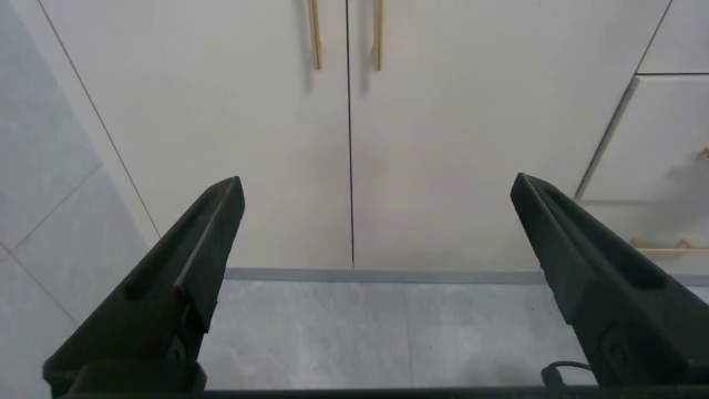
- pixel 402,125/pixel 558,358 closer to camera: Pixel 402,125
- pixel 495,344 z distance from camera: 76.2 centimetres
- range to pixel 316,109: 53.2 centimetres
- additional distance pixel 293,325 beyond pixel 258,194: 14.4 centimetres
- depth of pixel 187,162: 60.8 centimetres
